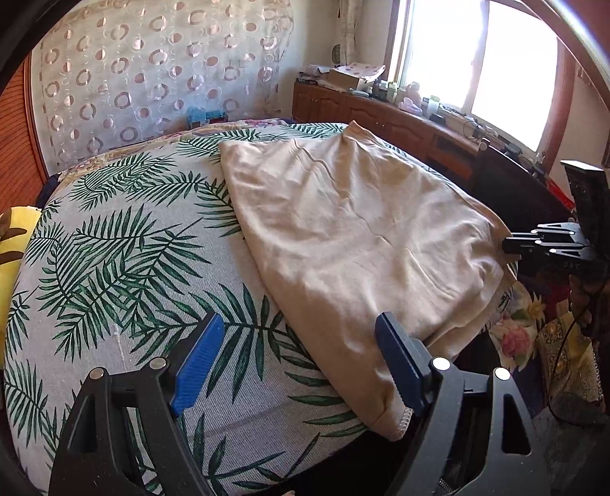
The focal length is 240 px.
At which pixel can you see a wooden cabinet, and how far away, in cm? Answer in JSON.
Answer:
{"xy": [381, 111], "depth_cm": 128.5}

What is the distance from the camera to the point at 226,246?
0.619ft

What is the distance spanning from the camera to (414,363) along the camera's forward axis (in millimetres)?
72

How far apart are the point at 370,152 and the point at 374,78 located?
1.793 meters

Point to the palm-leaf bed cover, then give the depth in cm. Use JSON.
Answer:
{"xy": [114, 248], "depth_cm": 17.0}

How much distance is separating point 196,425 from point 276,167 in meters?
0.257

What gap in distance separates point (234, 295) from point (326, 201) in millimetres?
122

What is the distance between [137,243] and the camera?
0.588ft

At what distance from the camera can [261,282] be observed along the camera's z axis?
169 mm

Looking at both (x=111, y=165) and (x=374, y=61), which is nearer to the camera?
(x=111, y=165)

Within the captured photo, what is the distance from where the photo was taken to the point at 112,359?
0.108m

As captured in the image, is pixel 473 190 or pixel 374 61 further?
pixel 374 61

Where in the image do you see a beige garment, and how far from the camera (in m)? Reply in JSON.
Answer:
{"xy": [362, 237], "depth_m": 0.186}

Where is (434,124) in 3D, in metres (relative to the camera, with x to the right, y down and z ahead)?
(0.850, -0.828, 1.119)

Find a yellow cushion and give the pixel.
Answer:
[15,237]

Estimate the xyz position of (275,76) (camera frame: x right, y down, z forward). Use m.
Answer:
(-0.207, -1.626, 1.665)

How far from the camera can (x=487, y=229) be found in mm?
188

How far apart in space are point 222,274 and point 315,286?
0.071 meters

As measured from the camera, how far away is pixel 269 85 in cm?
170.8

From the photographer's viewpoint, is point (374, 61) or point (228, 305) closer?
point (228, 305)

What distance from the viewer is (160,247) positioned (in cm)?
17.9
